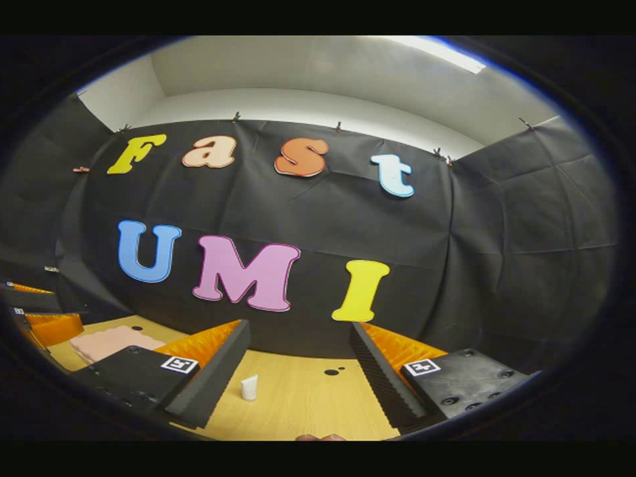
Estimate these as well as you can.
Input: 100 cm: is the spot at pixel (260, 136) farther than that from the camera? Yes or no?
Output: No
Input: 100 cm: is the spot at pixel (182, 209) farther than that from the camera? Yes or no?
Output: No
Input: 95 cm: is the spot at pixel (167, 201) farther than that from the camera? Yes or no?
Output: No
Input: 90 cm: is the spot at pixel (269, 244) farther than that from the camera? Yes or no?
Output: No
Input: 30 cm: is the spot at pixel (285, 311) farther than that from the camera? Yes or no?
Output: Yes
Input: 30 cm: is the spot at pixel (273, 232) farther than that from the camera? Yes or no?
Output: Yes
